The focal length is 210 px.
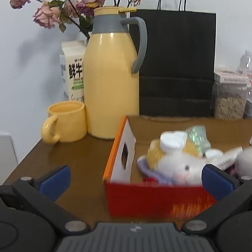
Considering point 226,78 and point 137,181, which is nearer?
point 137,181

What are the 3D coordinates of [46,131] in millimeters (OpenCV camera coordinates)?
(-176, 13, 430)

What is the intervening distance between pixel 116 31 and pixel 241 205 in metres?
0.440

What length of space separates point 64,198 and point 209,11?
68.5 centimetres

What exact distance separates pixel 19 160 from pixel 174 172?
87.0 cm

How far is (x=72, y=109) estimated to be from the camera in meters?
0.530

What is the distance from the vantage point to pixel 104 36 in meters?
0.429

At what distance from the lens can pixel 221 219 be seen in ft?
0.203

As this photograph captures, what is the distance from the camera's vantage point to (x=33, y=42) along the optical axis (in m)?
0.683

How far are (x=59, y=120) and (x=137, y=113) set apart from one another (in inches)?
7.56

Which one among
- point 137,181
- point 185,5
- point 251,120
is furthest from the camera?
point 185,5

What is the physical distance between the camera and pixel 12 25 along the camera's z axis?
0.661 metres

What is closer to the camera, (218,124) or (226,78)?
(218,124)

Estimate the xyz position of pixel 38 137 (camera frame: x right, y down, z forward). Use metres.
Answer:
(-0.385, 0.053, 0.843)

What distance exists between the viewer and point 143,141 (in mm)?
472

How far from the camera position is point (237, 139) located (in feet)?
1.460

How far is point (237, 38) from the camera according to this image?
1.968 ft
